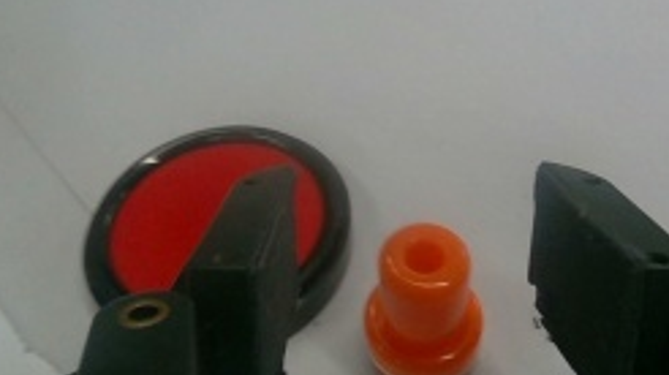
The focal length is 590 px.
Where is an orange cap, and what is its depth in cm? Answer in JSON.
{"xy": [422, 311], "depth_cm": 11.3}
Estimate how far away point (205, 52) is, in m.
0.223
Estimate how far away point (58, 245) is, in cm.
16.7
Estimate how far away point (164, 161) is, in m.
0.169
